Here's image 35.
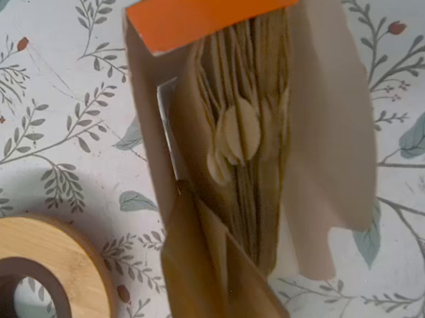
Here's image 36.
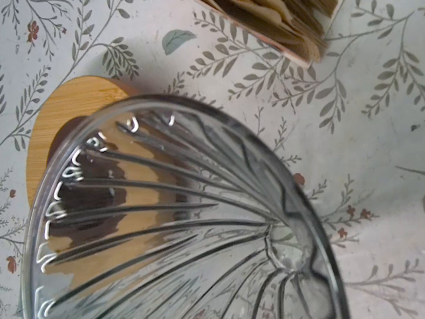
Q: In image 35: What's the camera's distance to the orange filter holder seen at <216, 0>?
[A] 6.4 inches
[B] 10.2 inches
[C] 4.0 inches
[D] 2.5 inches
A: C
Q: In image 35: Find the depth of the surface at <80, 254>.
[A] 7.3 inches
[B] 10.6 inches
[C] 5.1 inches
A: A
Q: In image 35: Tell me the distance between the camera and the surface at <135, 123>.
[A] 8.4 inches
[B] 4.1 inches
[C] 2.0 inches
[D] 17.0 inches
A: A
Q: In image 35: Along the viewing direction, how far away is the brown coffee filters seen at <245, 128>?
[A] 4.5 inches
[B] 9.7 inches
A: A
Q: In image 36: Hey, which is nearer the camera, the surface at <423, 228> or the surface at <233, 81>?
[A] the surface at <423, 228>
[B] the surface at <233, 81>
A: A
